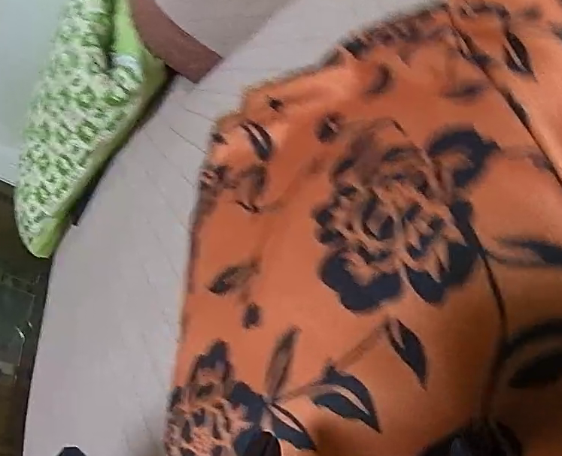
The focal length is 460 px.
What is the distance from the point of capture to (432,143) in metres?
0.16

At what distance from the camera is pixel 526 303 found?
0.10m

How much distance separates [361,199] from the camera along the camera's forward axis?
177 mm

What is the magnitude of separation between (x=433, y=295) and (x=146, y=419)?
0.32 metres

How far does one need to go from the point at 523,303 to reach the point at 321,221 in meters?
0.10

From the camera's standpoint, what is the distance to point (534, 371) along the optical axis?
0.09 metres

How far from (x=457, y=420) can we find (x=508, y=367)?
1.10 inches

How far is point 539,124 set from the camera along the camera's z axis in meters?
0.12

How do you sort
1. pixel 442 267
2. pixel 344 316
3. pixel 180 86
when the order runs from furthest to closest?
pixel 180 86, pixel 344 316, pixel 442 267

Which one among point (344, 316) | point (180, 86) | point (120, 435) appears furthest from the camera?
point (180, 86)

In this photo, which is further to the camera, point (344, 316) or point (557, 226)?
point (344, 316)

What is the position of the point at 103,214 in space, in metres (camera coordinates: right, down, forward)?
(-0.310, -0.033, 0.772)

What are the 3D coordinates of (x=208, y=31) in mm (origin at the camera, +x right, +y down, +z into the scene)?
(-121, -307, 671)

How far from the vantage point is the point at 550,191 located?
111mm

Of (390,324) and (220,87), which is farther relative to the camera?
(220,87)

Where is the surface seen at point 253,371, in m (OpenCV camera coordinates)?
(-0.012, 0.056, 0.178)

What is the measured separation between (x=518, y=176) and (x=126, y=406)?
40.8cm

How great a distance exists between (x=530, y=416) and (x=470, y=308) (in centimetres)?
3.4

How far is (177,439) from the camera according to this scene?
21.0 centimetres

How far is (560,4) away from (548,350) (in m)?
0.15

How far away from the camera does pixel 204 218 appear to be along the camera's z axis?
28.3 cm

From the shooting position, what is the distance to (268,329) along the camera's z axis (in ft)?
0.60

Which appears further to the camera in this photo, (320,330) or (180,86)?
(180,86)
